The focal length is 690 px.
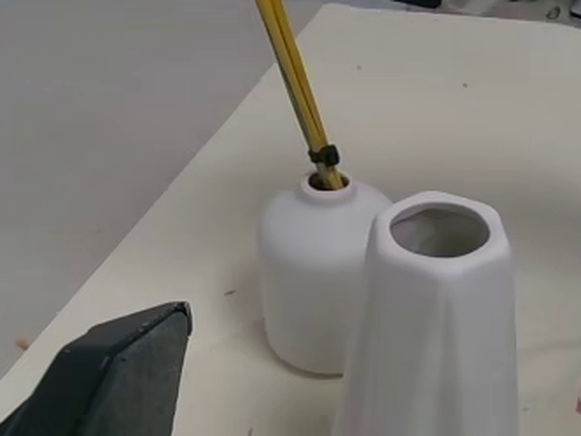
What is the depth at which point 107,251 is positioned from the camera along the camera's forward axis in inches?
18.00

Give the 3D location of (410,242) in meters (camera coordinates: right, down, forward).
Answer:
(0.038, 0.008, 0.215)

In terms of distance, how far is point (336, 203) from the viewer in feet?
1.002

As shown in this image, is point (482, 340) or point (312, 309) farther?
point (312, 309)

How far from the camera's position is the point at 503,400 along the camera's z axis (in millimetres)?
227

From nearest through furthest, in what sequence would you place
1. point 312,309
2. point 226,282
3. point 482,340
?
point 482,340
point 312,309
point 226,282

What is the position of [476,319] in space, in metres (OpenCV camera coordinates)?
(0.057, 0.031, 0.206)

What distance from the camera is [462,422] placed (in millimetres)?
220

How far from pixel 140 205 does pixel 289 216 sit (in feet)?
0.716

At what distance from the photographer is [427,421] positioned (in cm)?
21.7

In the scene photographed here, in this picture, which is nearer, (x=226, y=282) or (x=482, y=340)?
(x=482, y=340)

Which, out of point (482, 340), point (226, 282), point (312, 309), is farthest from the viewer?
point (226, 282)

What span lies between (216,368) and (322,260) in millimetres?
91

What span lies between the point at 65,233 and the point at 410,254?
0.335m

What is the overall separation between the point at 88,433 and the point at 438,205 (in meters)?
0.166

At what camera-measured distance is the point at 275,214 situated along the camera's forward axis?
0.316m

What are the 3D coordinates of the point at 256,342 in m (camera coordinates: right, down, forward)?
(-0.017, 0.066, 0.363)

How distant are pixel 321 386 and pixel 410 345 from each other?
0.435ft

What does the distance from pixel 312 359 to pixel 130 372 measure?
25.9 centimetres

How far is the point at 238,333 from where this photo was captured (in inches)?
14.55

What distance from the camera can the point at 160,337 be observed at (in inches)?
3.54

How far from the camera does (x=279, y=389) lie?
1.094 ft
